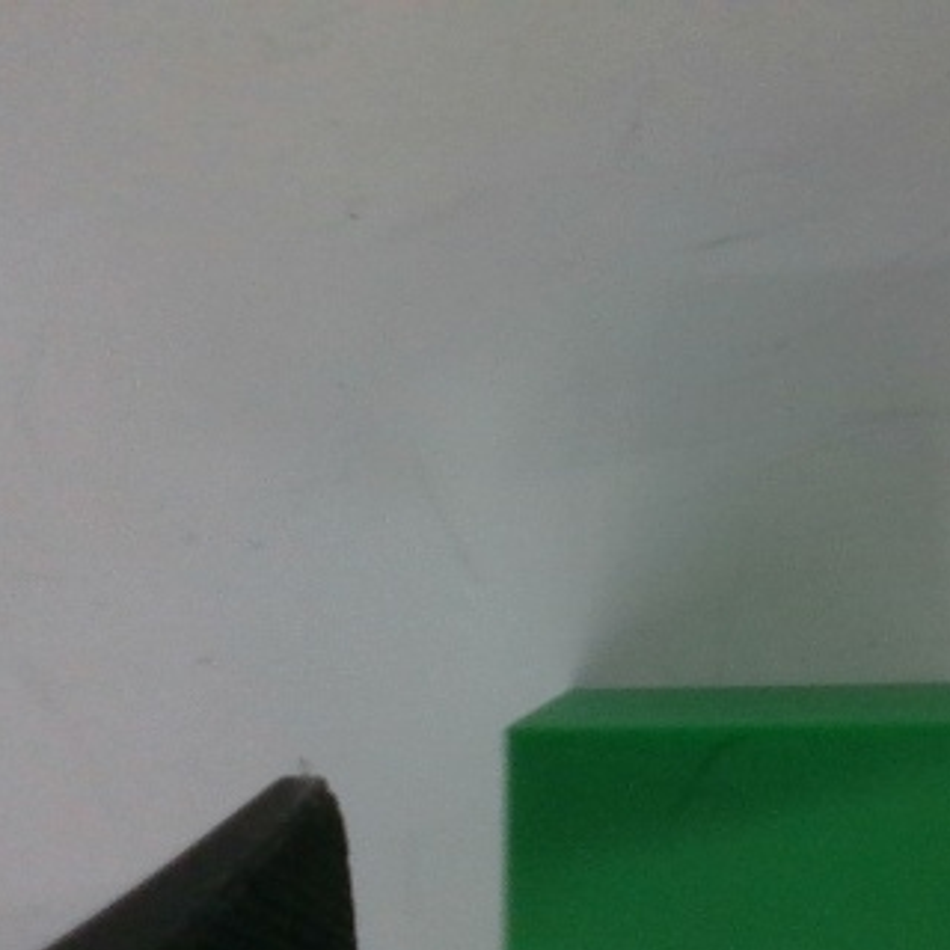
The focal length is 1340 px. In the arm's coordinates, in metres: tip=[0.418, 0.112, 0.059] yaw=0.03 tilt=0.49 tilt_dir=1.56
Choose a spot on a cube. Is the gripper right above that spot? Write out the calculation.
Cube: pixel (776, 874)
Going straight down, the gripper lands at: (746, 903)
Error right in the image ≈ 0.002 m
Error up in the image ≈ 0.004 m
Image right, in the arm's axes = (cos(yaw), sin(yaw)) = (cos(0.03), sin(0.03)) = (1.000, 0.030)
Image up, in the arm's axes = (-sin(yaw), cos(yaw)) = (-0.030, 1.000)
Move = error right × image right + error up × image up = 0.002 × (1.000, 0.030) + 0.004 × (-0.030, 1.000) = (0.002, 0.004) m
Goal = tip + move = (0.418, 0.112) + (0.002, 0.004) = (0.420, 0.116) m
Distance to move = √(0.002² + 0.004²) = 0.004 m
Lined up (within 0.02 m)? 0.004 < 0.02, so yes
